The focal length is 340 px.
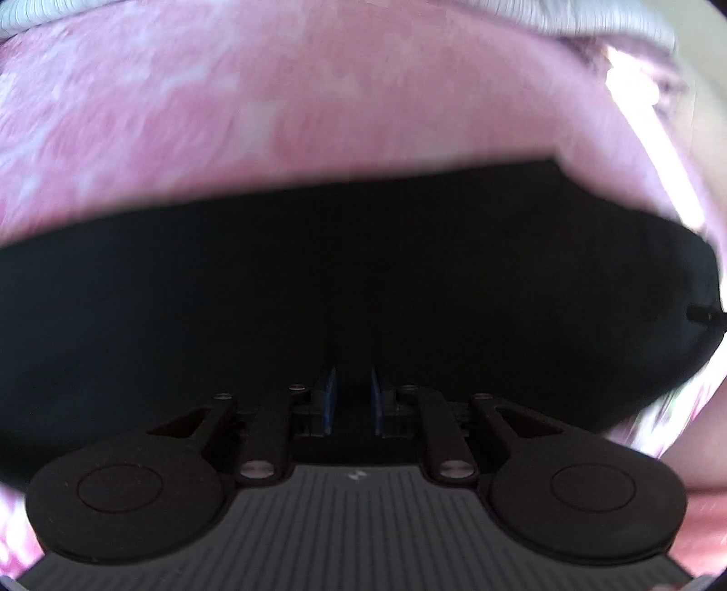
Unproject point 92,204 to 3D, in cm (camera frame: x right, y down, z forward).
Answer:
(-19.5, -6.3, 18.7)

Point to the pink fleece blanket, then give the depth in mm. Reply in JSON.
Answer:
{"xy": [272, 100], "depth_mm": 253}

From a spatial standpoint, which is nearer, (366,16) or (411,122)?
(411,122)

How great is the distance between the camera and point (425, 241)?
220 millimetres

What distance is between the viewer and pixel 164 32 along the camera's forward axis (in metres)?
0.32

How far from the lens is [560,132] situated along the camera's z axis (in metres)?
0.35

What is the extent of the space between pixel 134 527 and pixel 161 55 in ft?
1.52

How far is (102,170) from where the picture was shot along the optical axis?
0.20 m

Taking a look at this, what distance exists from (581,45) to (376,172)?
2.844 ft

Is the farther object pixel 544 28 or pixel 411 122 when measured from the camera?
pixel 544 28

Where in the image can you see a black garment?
[363,272]

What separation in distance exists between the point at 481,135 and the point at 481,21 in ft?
1.58

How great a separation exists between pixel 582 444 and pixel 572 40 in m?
1.02

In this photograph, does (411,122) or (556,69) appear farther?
(556,69)

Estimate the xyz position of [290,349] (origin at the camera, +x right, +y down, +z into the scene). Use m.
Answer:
(-0.038, 0.033, 0.184)

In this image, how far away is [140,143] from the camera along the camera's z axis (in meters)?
0.22

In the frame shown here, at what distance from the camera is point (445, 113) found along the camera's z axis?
293 millimetres

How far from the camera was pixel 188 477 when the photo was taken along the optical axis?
0.06m

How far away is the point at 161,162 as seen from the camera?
8.36 inches
